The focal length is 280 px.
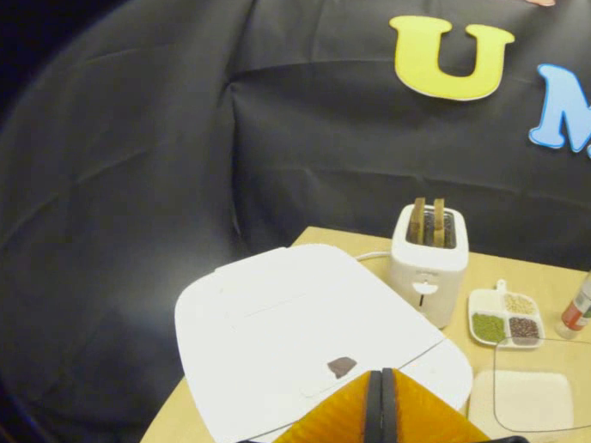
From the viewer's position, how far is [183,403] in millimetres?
364

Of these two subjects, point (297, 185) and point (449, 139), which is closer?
point (449, 139)

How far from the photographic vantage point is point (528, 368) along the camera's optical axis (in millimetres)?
271

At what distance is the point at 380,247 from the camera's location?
29.95 inches

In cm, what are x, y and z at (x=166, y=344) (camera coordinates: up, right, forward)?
(-47.2, -51.6, 84.3)

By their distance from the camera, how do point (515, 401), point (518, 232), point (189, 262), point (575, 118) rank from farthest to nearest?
point (189, 262) → point (518, 232) → point (575, 118) → point (515, 401)

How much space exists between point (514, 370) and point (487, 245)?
0.55m

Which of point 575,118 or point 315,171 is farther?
point 315,171

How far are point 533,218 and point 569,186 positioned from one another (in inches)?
6.84

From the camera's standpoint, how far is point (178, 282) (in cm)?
88.7

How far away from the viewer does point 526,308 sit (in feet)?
1.34

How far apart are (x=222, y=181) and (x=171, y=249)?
32.0 centimetres

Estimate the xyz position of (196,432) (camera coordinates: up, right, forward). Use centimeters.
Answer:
(-37.0, -20.6, 30.5)

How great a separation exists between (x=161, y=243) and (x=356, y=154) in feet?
2.25

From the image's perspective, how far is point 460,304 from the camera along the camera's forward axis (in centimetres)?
48.2

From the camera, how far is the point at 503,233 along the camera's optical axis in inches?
26.61

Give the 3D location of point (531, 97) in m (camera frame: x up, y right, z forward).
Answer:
(0.433, 0.592, 0.472)

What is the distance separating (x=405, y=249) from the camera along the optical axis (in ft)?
1.40

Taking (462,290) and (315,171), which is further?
(315,171)

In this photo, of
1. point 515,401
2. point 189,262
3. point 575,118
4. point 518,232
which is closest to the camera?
point 515,401

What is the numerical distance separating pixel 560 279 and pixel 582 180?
0.36 m

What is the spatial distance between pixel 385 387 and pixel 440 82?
799 millimetres

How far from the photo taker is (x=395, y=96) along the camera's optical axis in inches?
26.15
